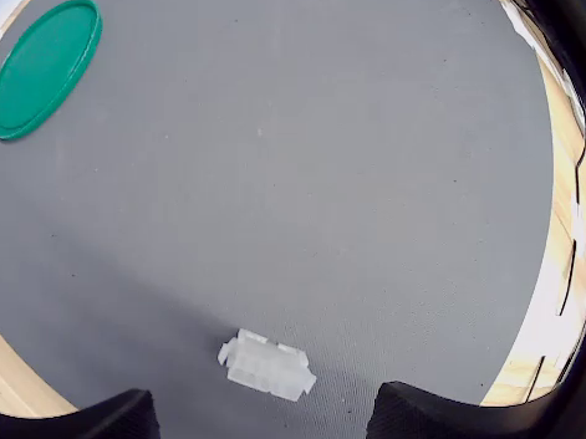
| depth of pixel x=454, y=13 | 136 mm |
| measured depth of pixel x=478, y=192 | 126 mm |
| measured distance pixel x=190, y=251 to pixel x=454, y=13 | 189 mm |
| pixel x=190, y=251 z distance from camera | 113 mm |
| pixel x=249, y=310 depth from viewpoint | 114 mm |
